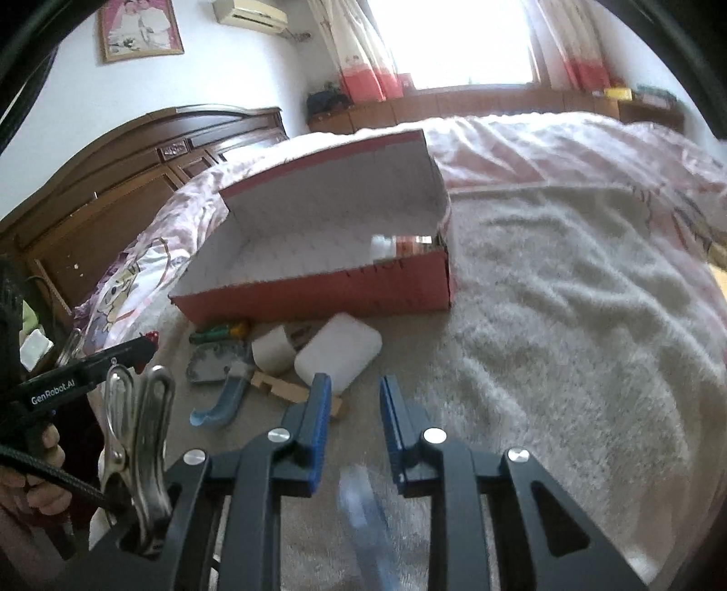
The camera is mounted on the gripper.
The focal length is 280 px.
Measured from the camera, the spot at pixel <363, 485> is 13 centimetres away.
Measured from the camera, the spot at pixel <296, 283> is 19 centimetres away.
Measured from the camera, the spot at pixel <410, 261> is 16 centimetres away.
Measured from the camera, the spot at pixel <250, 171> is 77 centimetres away.
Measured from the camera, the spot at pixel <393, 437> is 8 centimetres away.
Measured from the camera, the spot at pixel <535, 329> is 15 centimetres away.
